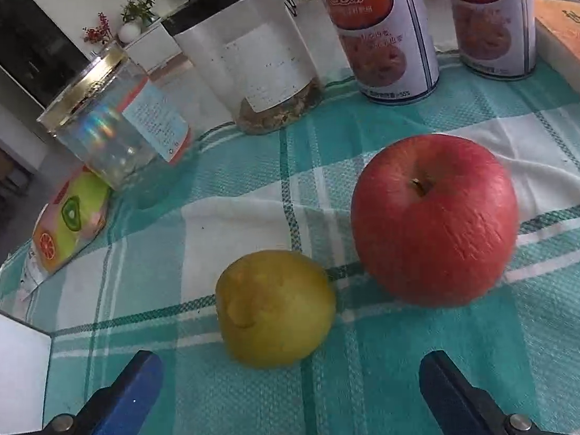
**Question:** Image-space vertical direction needed to move the yellow fruit at (277,305) onto the apple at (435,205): up or down?
**Answer:** Up.

**Question:** Would the yellow fruit at (277,305) be narrow enough to fit between fingers spread 20 mm apart?
**Answer:** No.

**Question:** What horizontal direction, left or right, takes the yellow fruit at (277,305) to the apple in this picture?
**Answer:** Right.

